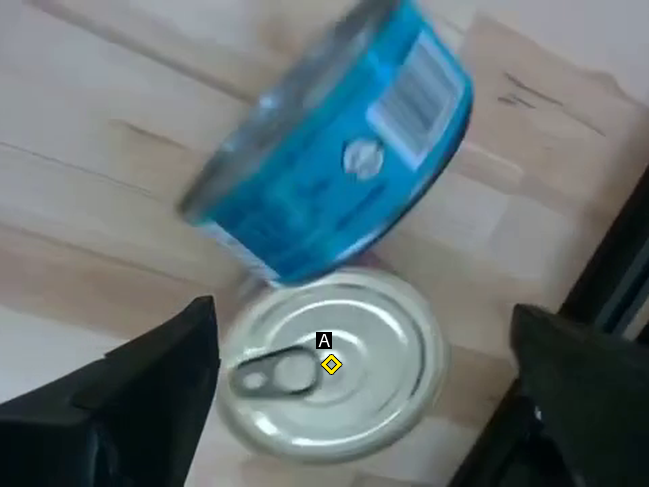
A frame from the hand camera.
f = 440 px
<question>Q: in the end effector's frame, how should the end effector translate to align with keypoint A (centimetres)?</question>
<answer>The planar move that aligns the end effector with keypoint A is 0.9cm left and 3.7cm down.</answer>
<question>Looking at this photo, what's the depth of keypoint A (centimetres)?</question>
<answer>Looking through the camera, keypoint A is about 15.3cm away.</answer>
